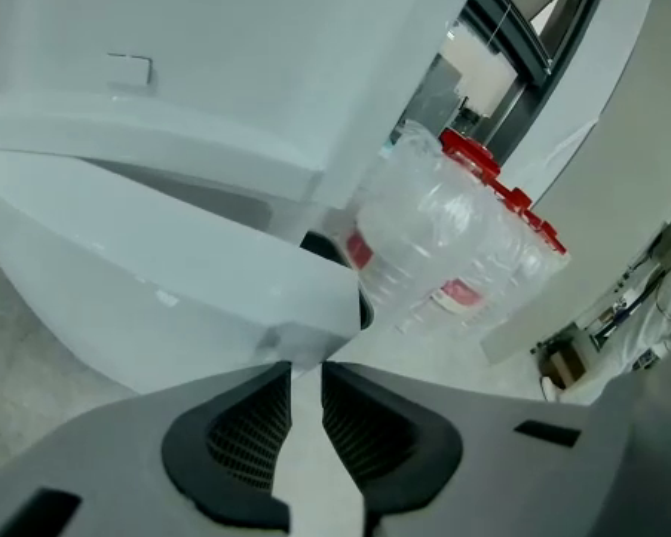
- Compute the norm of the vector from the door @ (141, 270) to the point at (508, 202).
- 66.3 centimeters
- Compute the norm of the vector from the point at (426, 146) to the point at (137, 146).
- 40.9 centimeters
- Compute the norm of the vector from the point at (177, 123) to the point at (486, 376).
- 109.0 centimeters
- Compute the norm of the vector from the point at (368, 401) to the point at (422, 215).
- 35.4 centimeters
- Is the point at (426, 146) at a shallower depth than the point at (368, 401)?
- No
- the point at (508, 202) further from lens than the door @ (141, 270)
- Yes
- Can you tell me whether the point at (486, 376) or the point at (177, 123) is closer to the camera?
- The point at (177, 123)
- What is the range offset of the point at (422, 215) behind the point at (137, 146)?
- 30.2 centimeters
